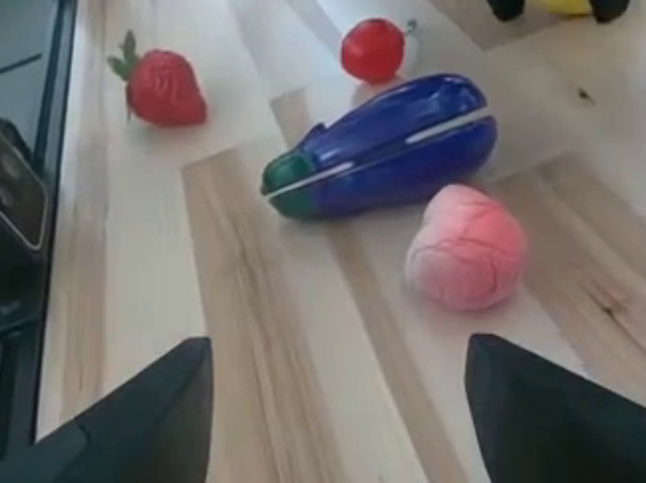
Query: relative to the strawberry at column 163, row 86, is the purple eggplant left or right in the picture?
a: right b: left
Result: a
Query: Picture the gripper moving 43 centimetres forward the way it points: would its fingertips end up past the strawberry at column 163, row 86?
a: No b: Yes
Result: b
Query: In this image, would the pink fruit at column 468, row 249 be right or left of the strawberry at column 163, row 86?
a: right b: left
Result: a
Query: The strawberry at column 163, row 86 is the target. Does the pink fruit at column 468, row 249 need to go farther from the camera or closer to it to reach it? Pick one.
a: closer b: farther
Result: b
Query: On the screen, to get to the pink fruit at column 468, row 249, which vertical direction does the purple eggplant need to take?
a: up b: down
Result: b
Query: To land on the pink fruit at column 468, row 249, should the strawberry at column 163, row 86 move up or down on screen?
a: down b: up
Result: a
